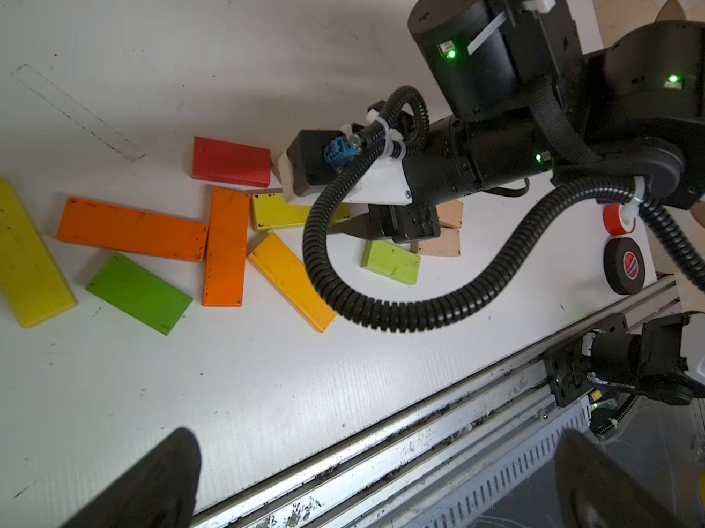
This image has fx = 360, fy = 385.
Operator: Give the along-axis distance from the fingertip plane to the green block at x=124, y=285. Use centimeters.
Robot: ~14.9 centimeters
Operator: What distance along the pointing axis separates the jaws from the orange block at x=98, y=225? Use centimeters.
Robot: ~16.5 centimeters
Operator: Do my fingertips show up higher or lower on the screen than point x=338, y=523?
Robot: higher
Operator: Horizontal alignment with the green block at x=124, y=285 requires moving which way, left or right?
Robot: left
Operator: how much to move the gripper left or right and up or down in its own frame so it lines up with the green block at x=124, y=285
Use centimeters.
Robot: 17.7 centimeters left and 4.8 centimeters down
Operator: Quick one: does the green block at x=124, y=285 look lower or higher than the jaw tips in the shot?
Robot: higher
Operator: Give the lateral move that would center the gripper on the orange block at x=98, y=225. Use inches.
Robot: 7.6 inches left
